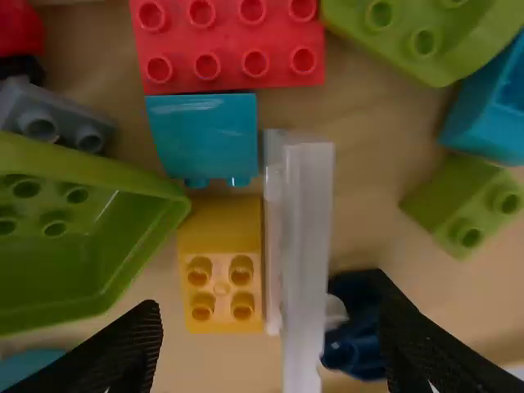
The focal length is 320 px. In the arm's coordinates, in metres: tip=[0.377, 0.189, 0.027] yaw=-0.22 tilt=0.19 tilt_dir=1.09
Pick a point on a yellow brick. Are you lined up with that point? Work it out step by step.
Yellow brick: at (221, 266)
Where the gripper would land: (266, 271)
Error right in the image ≈ -0.017 m
Error up in the image ≈ 0.002 m
Image right, in the arm's axes = (cos(yaw), sin(yaw)) = (cos(-0.22), sin(-0.22)) = (0.976, -0.218)
Image up, in the arm's axes = (-sin(yaw), cos(yaw)) = (0.218, 0.976)
Move = error right × image right + error up × image up = -0.017 × (0.976, -0.218) + 0.002 × (0.218, 0.976) = (-0.016, 0.006) m
Target = tip + move = (0.377, 0.189) + (-0.016, 0.006) = (0.361, 0.195) m
Distance to move = √((-0.016)² + 0.006²) = 0.017 m
Lined up (within 0.02 m)? 0.017 < 0.02, so yes
